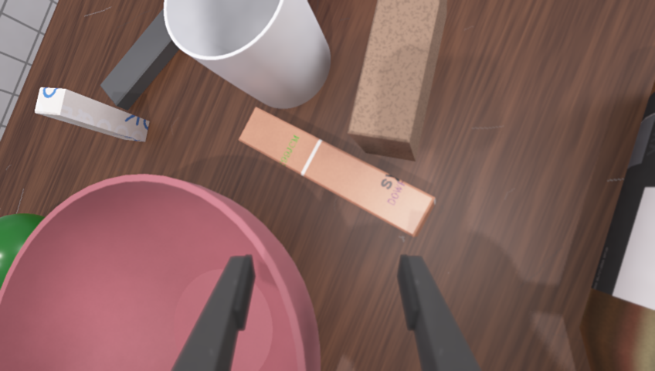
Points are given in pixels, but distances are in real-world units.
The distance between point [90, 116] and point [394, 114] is 15 centimetres.
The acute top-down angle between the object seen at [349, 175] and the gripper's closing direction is 30°.
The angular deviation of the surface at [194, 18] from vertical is 1°.
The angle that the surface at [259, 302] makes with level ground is 0°.
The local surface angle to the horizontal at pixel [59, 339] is 71°.
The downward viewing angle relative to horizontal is 72°.
